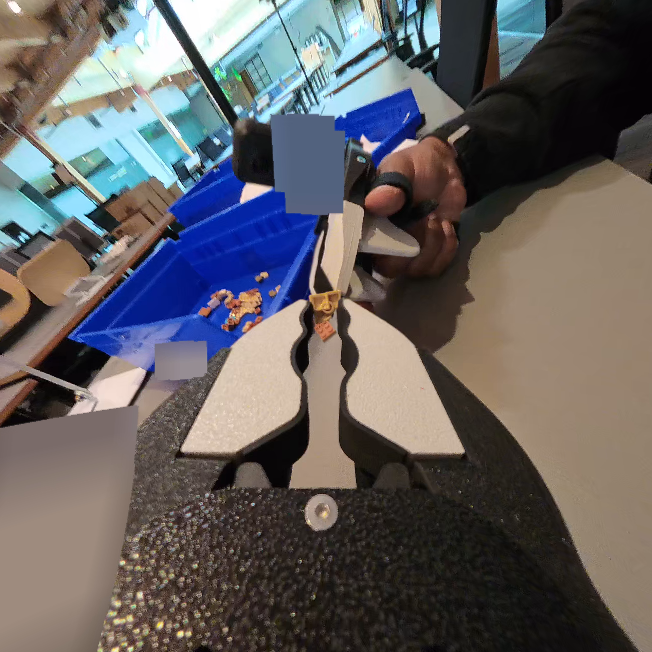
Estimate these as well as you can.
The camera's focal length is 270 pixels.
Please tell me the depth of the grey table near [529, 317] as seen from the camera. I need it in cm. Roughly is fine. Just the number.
19
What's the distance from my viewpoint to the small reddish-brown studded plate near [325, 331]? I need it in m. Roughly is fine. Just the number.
0.28
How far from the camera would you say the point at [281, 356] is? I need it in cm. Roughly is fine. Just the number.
9
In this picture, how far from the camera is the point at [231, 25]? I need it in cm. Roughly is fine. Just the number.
452
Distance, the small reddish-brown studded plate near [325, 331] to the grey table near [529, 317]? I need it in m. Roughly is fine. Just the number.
0.17
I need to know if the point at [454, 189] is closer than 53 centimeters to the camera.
Yes
